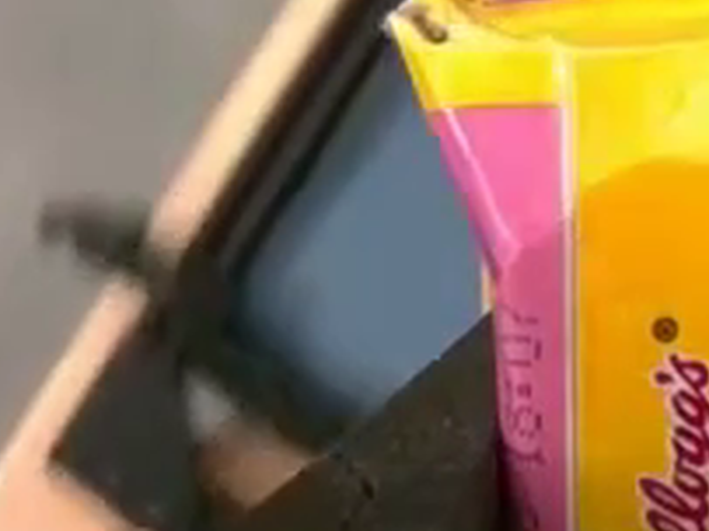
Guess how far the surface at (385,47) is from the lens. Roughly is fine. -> ~41 cm
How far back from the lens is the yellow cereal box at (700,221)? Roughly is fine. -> ~7 cm
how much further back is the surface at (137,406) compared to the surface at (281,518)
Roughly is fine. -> ~35 cm
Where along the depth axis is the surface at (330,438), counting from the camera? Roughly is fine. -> ~41 cm
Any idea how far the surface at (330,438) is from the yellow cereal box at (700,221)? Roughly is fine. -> ~34 cm
